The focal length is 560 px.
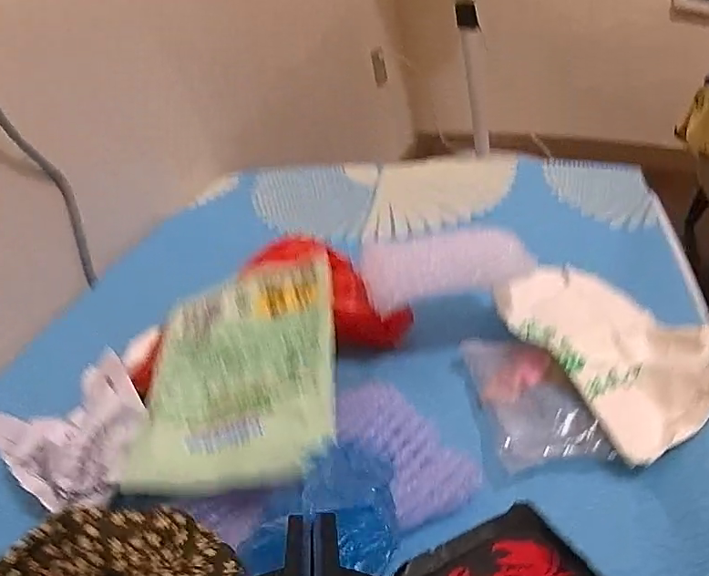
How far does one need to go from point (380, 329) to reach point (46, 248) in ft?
0.915

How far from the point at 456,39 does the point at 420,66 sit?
12.8 centimetres

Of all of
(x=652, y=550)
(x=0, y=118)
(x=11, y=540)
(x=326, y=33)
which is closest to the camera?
(x=652, y=550)

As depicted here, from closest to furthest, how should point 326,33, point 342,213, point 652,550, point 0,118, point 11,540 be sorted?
point 652,550 → point 11,540 → point 0,118 → point 342,213 → point 326,33

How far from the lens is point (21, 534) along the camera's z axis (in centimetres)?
22.8

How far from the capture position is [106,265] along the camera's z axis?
46.4 cm

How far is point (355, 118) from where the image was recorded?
110.5 cm

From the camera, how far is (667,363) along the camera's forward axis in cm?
24.9

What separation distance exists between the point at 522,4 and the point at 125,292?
4.236 ft

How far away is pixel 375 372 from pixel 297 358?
0.080 metres

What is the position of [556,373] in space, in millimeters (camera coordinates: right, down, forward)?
(101, 39, 266)

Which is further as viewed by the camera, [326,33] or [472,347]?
[326,33]

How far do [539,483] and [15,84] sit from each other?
0.439 m

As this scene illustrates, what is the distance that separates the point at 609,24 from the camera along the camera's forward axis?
1.238 m

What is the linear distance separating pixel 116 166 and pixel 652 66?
136.9 centimetres

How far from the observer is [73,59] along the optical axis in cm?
41.2

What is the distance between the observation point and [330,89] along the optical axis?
38.17 inches

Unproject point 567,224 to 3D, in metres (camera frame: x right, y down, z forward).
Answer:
(0.167, -0.055, 0.421)

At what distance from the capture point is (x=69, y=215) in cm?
42.3

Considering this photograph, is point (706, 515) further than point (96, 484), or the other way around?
point (96, 484)

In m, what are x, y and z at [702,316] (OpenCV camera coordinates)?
(0.208, 0.007, 0.290)

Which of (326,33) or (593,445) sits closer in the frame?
(593,445)

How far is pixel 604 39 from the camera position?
1.265 meters
